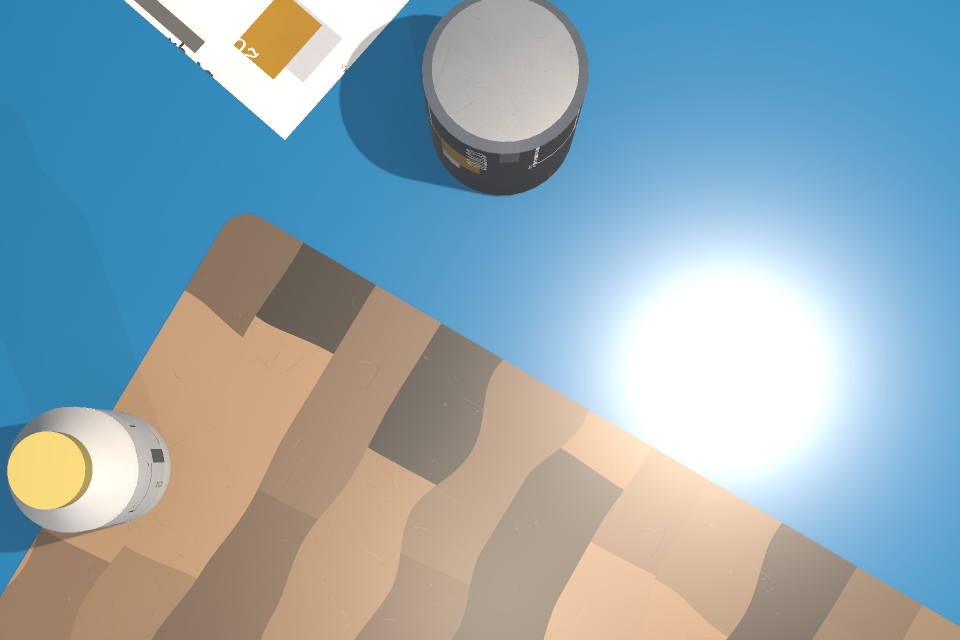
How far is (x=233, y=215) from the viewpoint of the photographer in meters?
0.81

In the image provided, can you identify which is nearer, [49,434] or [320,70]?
[49,434]

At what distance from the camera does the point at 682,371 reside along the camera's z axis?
2.656 feet

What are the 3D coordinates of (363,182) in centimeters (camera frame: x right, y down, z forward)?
(-5.4, -6.3, 81.6)

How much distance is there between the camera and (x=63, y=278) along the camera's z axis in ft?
2.67

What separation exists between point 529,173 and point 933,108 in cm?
20.0

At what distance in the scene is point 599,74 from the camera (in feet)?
2.69

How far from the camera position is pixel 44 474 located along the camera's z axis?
0.68 meters

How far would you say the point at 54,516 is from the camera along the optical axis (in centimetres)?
70.4

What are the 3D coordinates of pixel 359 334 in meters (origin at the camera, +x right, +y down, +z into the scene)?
(-0.055, 0.007, 0.810)

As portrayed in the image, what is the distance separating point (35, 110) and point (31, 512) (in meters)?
0.21

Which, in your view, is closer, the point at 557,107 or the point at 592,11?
the point at 557,107

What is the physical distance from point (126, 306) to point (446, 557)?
0.611 ft

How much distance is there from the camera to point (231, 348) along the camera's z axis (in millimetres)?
810

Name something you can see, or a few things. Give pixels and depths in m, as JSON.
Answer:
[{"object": "can", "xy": [504, 92], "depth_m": 0.696}]

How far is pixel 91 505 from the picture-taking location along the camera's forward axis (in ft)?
2.31

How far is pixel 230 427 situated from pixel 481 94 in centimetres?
21.1

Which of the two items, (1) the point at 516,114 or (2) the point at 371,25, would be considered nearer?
(1) the point at 516,114
